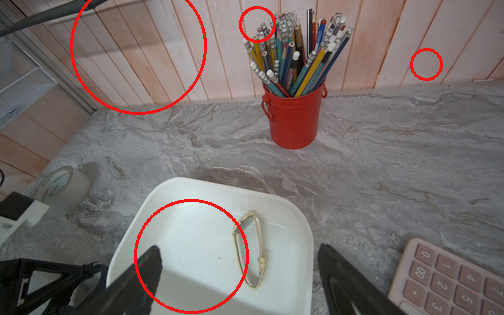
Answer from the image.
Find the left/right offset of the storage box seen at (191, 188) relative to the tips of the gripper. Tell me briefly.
It's 3.4 inches left.

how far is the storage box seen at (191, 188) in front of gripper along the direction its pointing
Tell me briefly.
I'd say 7.0 inches.

